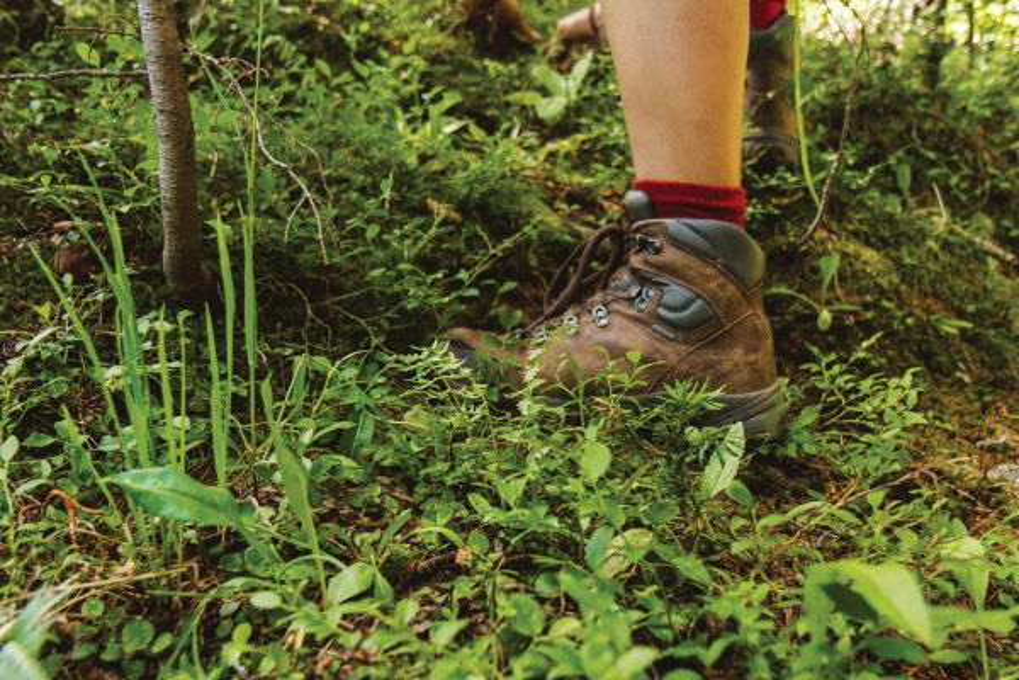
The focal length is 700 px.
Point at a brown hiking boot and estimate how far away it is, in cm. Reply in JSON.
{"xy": [653, 318], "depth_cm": 63.7}
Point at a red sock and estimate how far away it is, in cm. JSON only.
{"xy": [695, 201], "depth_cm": 61.6}
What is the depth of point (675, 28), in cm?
57.7
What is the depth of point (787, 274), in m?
0.828
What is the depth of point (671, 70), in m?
0.584
